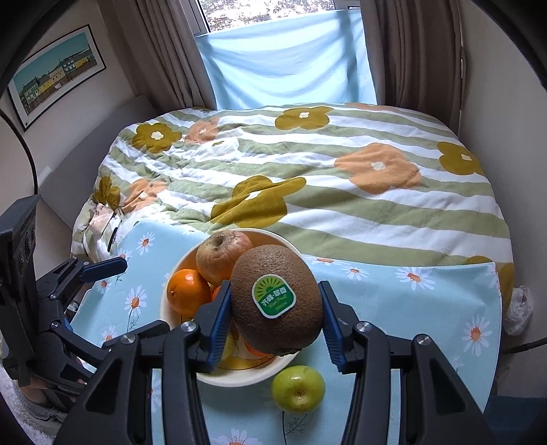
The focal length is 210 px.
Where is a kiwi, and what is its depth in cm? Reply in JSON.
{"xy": [274, 328], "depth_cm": 8.9}
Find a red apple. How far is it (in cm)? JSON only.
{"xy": [217, 255], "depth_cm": 22.0}
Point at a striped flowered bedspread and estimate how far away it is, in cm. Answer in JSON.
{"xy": [361, 182], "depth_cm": 54.8}
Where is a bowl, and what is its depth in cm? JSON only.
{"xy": [243, 368], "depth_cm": 19.8}
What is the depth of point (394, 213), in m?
0.49
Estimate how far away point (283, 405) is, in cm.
14.1
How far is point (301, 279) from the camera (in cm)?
10.1
